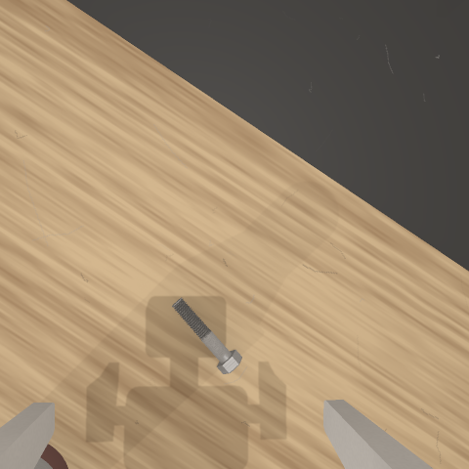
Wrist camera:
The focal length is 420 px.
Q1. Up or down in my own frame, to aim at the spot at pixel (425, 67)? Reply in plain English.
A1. Go up to aim at the spot at pixel (425, 67).

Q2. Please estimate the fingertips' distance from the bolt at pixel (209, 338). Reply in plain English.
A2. About 4.6 inches straight-line.

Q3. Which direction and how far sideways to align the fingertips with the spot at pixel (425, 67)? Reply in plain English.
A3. Roughly 5.6 inches right for the spot at pixel (425, 67).

